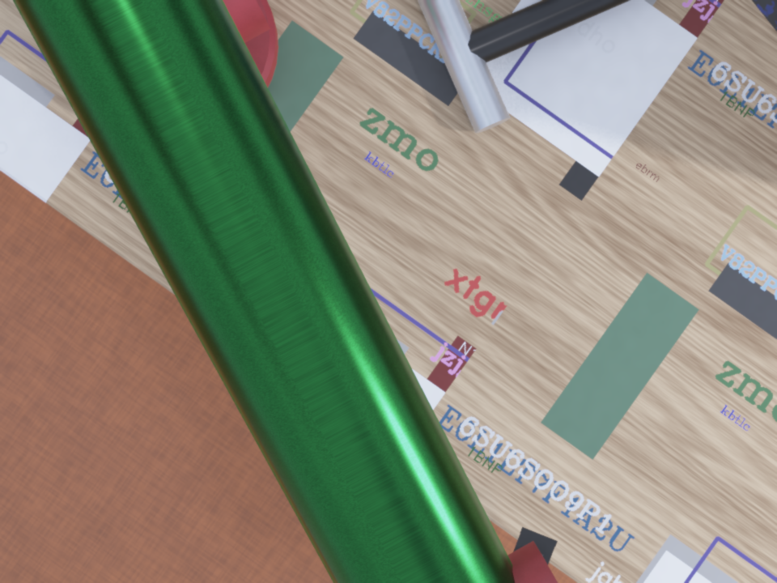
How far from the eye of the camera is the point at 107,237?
1231 mm

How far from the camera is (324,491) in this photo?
29.60 inches

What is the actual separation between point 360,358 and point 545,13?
53.3 cm

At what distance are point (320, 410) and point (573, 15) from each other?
1.823ft

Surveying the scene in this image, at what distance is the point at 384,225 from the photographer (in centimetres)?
123.1

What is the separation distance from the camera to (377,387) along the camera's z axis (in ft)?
2.444

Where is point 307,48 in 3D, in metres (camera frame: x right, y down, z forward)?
(-0.057, -0.174, 1.235)

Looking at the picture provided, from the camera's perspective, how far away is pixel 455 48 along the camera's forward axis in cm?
120.7

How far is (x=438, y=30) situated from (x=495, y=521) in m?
0.348

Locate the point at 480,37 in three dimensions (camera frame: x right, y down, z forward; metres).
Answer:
(0.064, -0.177, 1.209)

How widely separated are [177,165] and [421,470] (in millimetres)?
172

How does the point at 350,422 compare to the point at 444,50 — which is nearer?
the point at 350,422

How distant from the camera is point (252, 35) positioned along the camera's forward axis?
1.058 meters

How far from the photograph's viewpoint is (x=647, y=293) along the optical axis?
123.0 centimetres

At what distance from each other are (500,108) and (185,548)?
3.334 ft

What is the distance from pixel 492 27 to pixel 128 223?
29.2cm

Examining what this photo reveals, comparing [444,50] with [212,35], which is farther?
[444,50]

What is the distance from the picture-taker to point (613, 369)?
122.8cm

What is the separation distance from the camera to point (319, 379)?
73.4 cm

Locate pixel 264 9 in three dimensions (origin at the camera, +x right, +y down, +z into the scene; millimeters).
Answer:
(-86, -196, 1200)

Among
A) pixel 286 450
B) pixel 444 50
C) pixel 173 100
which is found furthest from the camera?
pixel 444 50

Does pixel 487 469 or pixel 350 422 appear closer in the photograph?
pixel 350 422

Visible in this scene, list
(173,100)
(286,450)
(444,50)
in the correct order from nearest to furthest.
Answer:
(173,100) < (286,450) < (444,50)
